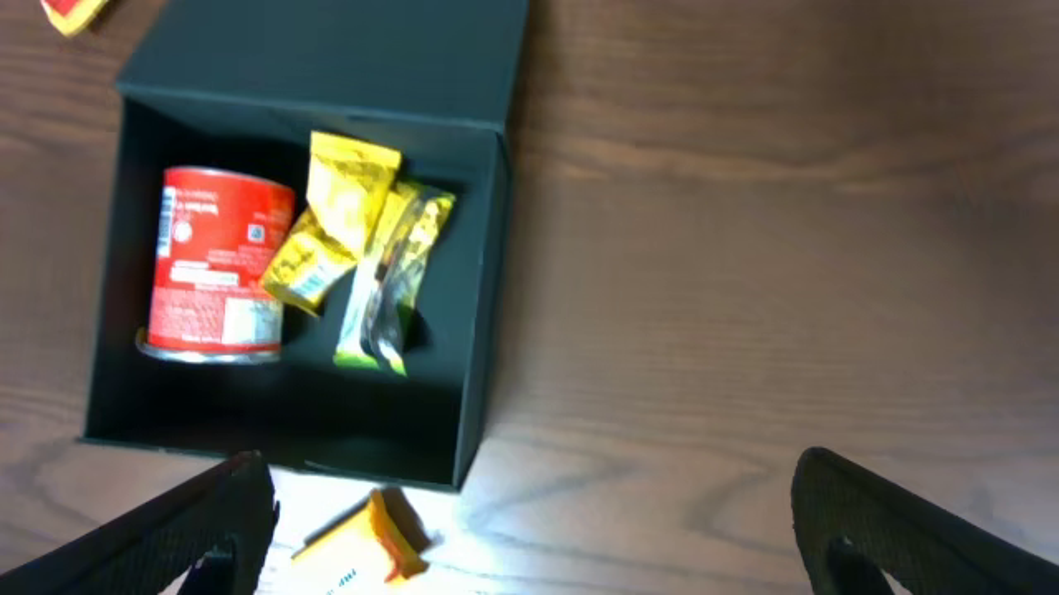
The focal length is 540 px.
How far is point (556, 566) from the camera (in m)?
0.340
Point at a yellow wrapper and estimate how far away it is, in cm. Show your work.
Position in the image: (354, 166)
Edges: (308, 185), (382, 206)
Apparent size = sqrt((382 - 308)^2 + (206 - 185)^2) = 77 px
Real size: about 4.2 cm
Distance from the camera = focal length * real size / apparent size = 540 * 4.2 / 77 = 29.5 cm
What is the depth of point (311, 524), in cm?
34.6
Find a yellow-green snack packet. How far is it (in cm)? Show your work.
Position in the image: (388, 278)
Edges: (367, 366), (420, 185)
Apparent size = sqrt((420 - 367)^2 + (366 - 185)^2) = 189 px
Real size: about 11.3 cm
Distance from the camera = focal length * real size / apparent size = 540 * 11.3 / 189 = 32.3 cm
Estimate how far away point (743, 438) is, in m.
0.335
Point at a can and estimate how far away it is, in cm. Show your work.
Position in the image: (215, 324)
Edges: (205, 363), (231, 173)
Apparent size = sqrt((231 - 205)^2 + (363 - 173)^2) = 192 px
Real size: about 10.0 cm
Distance from the camera = focal length * real size / apparent size = 540 * 10.0 / 192 = 28.1 cm
